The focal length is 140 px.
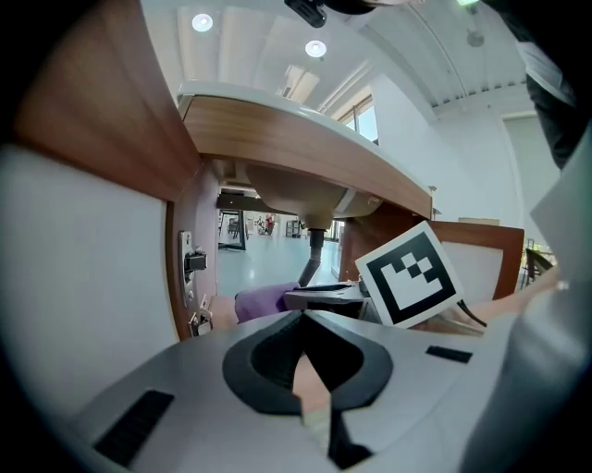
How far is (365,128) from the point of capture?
3001 millimetres

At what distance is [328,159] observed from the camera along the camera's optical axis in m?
0.155

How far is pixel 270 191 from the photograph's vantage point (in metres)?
0.287

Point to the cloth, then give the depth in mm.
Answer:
[263, 301], 193 mm

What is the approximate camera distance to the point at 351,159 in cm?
17.0

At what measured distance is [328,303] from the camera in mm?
132

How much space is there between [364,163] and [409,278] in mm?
176

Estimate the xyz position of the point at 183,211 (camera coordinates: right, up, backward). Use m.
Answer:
(-0.092, 0.023, -0.093)

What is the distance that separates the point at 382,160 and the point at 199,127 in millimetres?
264

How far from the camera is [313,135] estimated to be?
143 millimetres

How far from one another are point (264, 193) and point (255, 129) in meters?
0.194

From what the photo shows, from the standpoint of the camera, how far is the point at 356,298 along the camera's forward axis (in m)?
0.113

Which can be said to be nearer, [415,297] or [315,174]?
[415,297]

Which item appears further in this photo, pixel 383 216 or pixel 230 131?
pixel 383 216

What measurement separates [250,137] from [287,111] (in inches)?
2.36

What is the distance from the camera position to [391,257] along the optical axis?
3.61 inches

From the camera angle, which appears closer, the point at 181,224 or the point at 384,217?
the point at 181,224

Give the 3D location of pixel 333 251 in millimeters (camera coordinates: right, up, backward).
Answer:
(646, -216, -2489)
